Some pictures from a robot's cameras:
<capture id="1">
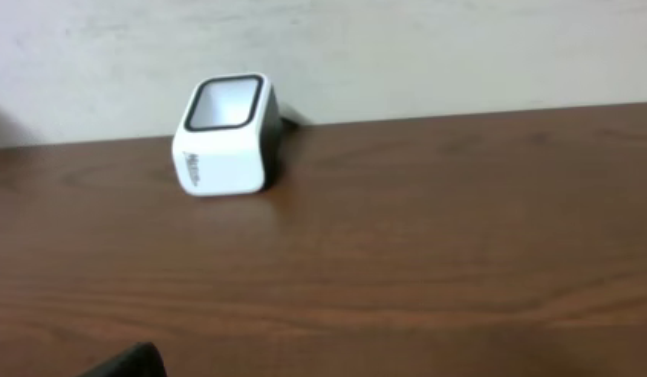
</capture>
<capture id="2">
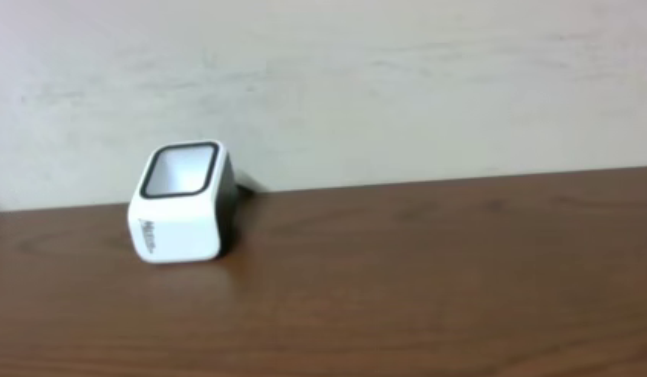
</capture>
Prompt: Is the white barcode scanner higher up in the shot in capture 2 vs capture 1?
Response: no

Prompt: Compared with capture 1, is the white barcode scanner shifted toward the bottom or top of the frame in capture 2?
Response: bottom

